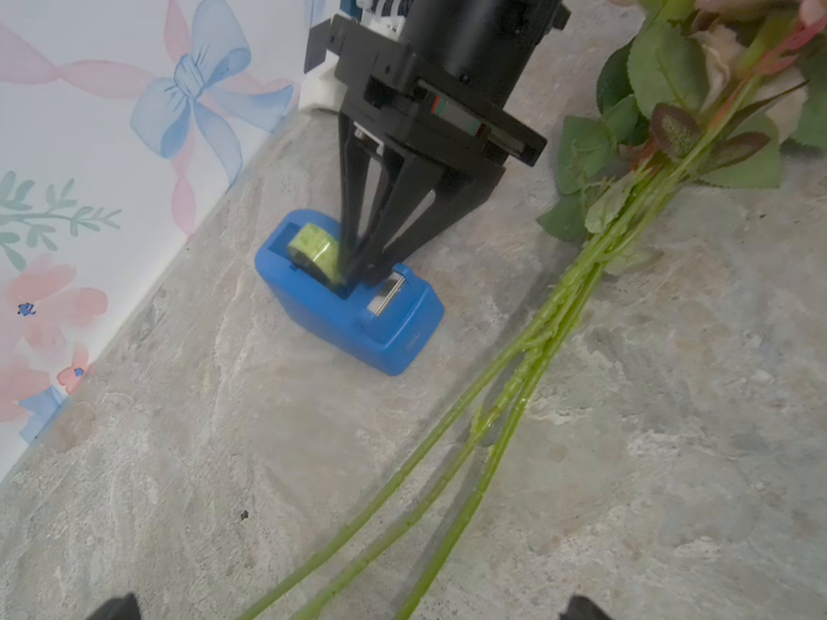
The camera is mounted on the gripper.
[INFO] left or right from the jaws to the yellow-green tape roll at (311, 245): left
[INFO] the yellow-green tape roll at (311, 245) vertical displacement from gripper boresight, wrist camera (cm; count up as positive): +1.8
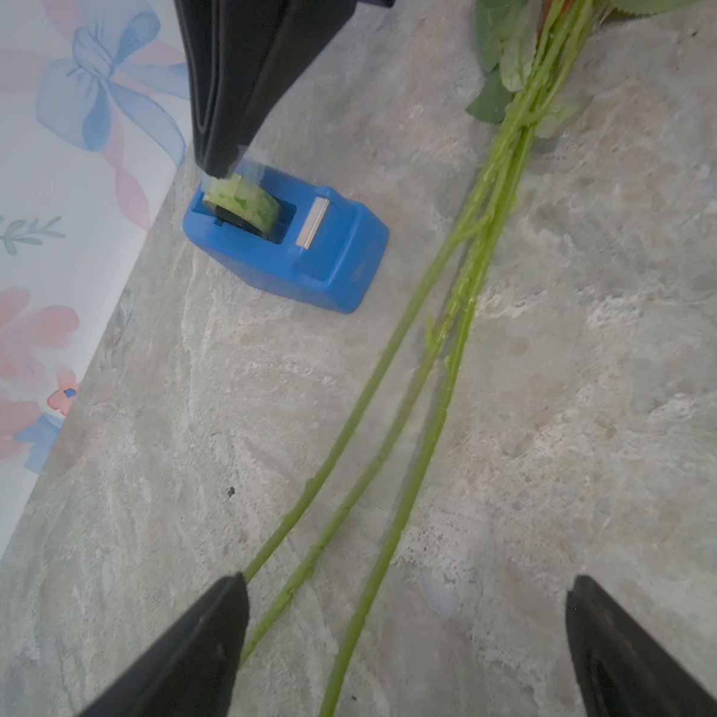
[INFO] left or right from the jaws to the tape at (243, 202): left
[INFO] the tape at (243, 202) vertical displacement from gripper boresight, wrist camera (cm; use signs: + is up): +6.4
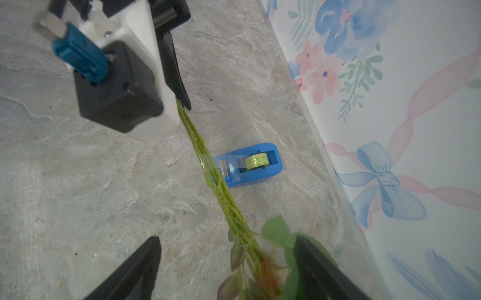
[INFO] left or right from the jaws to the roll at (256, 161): right
